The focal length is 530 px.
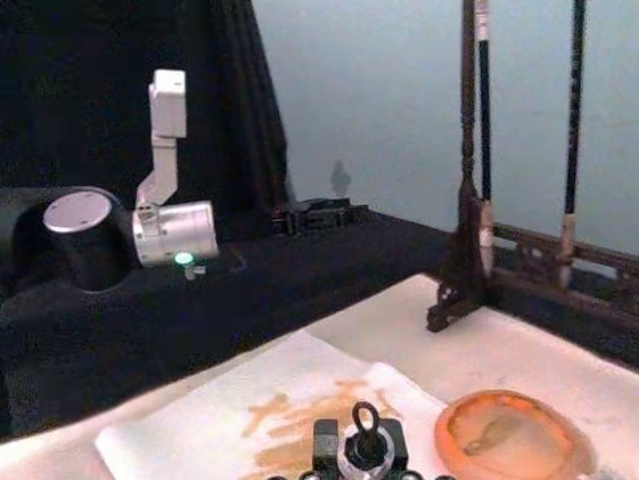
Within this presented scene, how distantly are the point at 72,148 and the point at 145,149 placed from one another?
13.3 cm

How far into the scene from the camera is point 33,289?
33.38 inches

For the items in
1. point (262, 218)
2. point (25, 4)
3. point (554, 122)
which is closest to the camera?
point (262, 218)

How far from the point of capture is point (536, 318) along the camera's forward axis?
53.3 cm

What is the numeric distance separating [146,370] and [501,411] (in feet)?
1.202

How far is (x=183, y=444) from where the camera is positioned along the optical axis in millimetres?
433

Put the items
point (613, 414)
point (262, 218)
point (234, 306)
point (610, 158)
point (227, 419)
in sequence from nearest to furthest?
1. point (613, 414)
2. point (227, 419)
3. point (262, 218)
4. point (610, 158)
5. point (234, 306)

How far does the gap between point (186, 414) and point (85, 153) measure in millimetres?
679

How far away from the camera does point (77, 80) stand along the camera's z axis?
0.956 m

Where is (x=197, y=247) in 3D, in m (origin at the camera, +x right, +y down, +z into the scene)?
(-0.117, 0.008, 0.506)

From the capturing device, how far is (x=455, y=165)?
2.464 ft

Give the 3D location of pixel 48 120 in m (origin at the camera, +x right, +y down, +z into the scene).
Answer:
(-0.476, -0.209, 0.939)

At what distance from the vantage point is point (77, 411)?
1.665ft

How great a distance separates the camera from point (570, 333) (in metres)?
0.499

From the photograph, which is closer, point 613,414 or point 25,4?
point 613,414

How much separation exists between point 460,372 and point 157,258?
30.5 cm

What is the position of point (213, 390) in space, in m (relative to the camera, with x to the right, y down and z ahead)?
(-0.103, 0.146, 0.501)

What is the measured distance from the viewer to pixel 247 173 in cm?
116.1

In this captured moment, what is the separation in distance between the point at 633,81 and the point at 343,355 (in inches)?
15.60

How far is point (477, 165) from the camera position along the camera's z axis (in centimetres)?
71.7

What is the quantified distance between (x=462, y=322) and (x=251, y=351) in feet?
0.749

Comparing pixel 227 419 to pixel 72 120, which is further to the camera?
pixel 72 120

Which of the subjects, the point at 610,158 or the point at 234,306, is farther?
the point at 234,306
